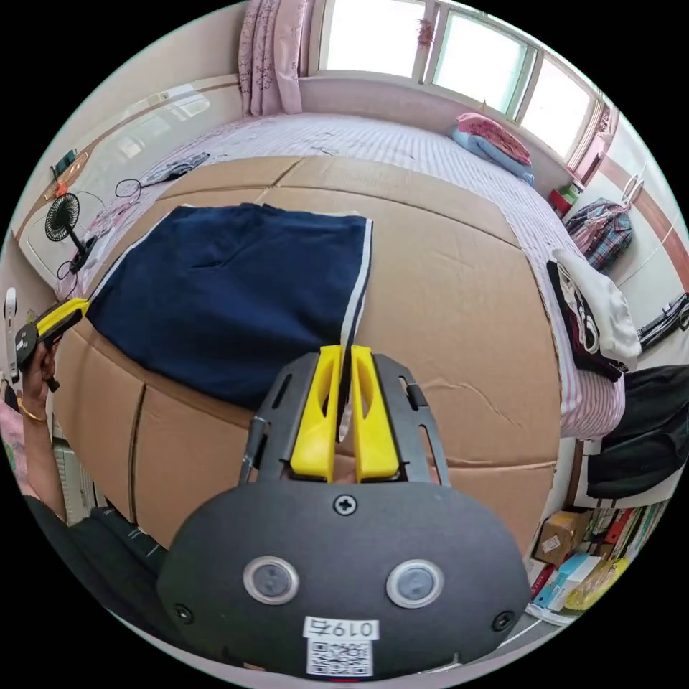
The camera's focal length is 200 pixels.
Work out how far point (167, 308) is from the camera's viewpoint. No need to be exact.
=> The depth of point (167, 308) is 0.22 m.
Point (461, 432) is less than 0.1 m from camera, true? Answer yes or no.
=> no
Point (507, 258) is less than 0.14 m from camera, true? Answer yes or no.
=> no
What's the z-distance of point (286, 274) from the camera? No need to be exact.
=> The distance between the lens and point (286, 274) is 0.25 m.
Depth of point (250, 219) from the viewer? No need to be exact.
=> The range from the camera to point (250, 219) is 0.28 m.
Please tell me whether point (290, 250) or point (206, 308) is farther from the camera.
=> From the camera's viewpoint, the farther of point (290, 250) and point (206, 308) is point (290, 250).
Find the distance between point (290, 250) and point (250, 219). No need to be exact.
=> Point (290, 250) and point (250, 219) are 0.11 m apart.
